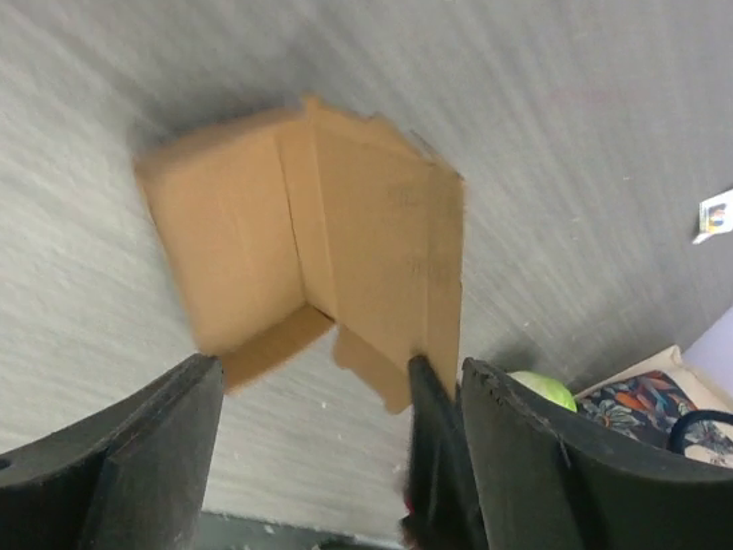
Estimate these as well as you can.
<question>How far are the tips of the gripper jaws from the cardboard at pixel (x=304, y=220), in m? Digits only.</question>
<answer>0.158</answer>
